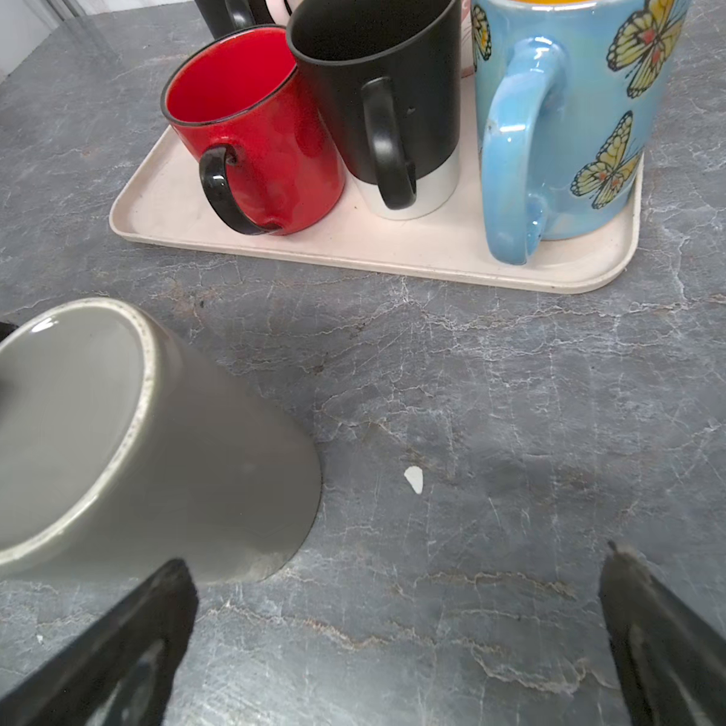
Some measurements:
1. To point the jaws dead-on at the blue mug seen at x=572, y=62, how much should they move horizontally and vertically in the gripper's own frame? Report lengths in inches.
right: 2.6 inches / up: 4.2 inches
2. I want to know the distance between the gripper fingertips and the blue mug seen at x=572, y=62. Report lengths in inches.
6.8 inches
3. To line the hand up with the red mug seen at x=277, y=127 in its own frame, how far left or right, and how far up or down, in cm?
left: 6.3 centimeters / up: 8.8 centimeters
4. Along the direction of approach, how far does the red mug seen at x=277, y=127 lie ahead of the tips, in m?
0.194 meters
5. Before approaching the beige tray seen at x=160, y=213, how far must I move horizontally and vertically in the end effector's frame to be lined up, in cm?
left: 18.8 centimeters / up: 3.0 centimeters
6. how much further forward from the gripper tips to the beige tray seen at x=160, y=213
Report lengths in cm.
28.5 centimeters
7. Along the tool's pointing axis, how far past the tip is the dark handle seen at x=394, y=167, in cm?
14.0 centimeters
